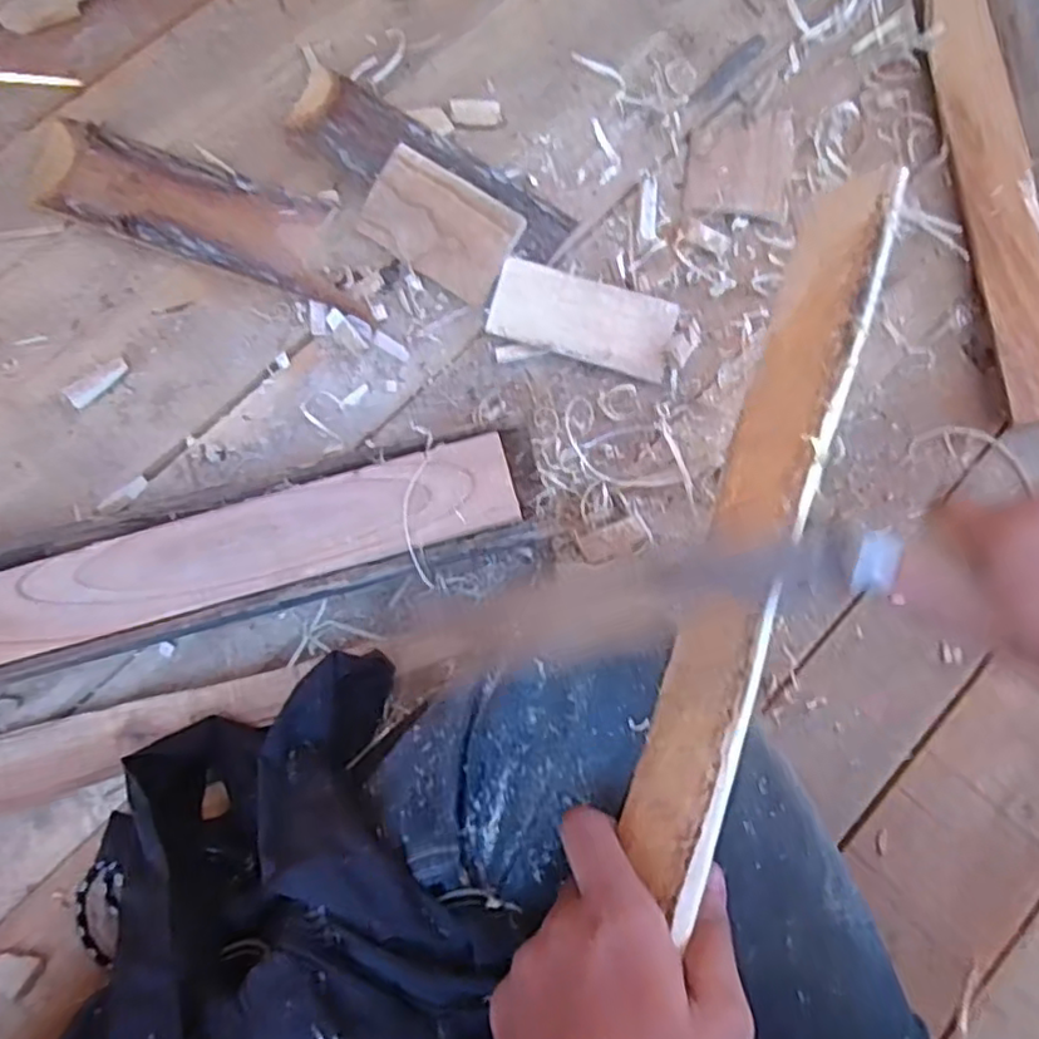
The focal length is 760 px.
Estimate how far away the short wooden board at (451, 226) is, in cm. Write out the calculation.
Edge pixels: (373, 183), (504, 264)
True size ≈ 11.8 cm
Size in pixels = sqrt((504 - 373)^2 + (264 - 183)^2) = 154 px
Distance from the camera = focal length * true size / size in pixels = 760 * 11.8 / 154 = 58.2 cm
